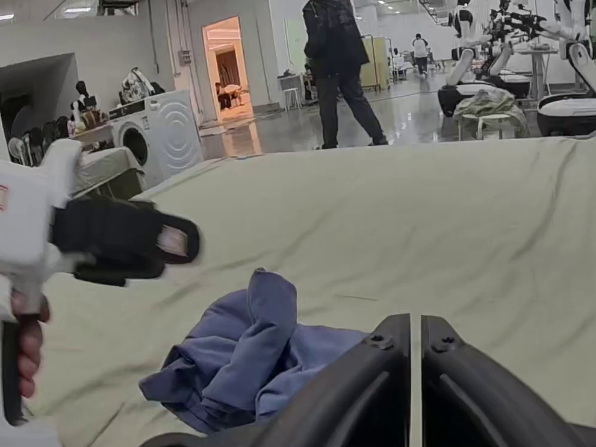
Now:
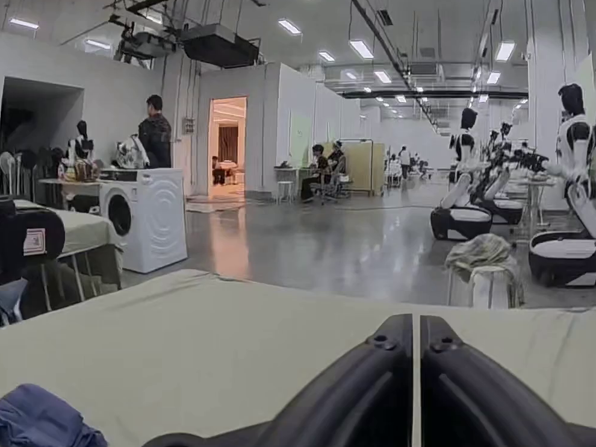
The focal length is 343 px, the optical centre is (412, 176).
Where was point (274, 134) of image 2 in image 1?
[272, 47]
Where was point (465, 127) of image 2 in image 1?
[462, 3]
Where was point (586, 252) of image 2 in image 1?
[592, 109]
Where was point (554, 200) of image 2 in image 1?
[560, 70]
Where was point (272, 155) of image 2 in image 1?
[273, 67]
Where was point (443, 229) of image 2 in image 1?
[451, 105]
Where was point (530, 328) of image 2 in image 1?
[533, 150]
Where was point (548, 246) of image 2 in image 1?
[554, 106]
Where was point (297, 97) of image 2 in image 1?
[288, 6]
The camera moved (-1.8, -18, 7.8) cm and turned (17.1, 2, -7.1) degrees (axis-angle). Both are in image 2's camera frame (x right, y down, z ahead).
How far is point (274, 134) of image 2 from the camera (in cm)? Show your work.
Same point in image 1: (272, 47)
Lens distortion: too large to triangulate
Depth by eye: about 704.4 cm
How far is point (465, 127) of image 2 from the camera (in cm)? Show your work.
Same point in image 1: (462, 3)
Lens distortion: too large to triangulate
Depth by eye: about 407.2 cm
